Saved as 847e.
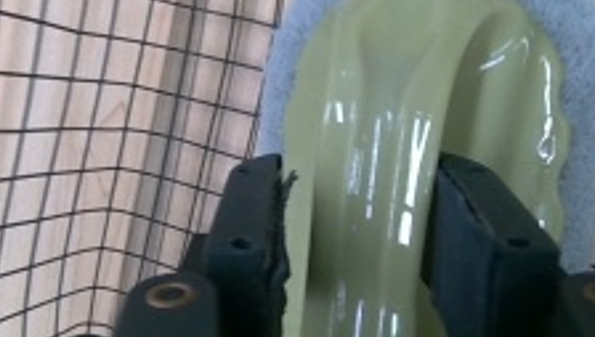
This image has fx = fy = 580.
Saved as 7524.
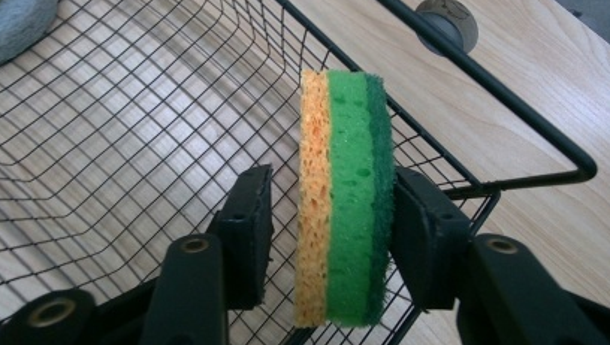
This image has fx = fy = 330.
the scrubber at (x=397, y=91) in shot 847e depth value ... 9 cm
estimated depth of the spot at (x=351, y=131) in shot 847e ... 9 cm
